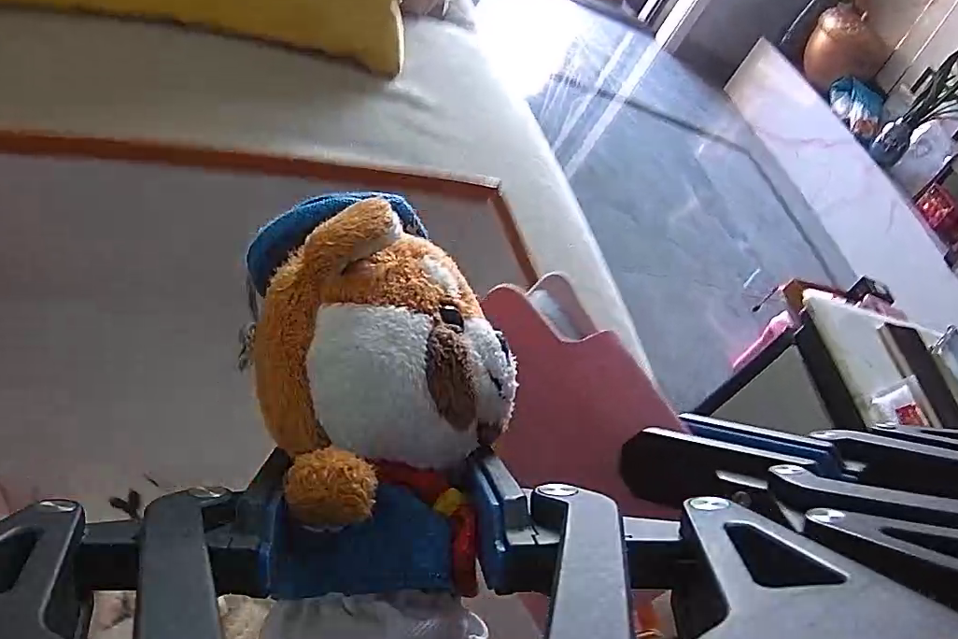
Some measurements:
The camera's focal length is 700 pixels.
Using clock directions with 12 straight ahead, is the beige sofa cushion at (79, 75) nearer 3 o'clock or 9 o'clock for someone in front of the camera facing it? 3 o'clock
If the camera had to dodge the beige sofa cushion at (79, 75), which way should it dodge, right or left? right
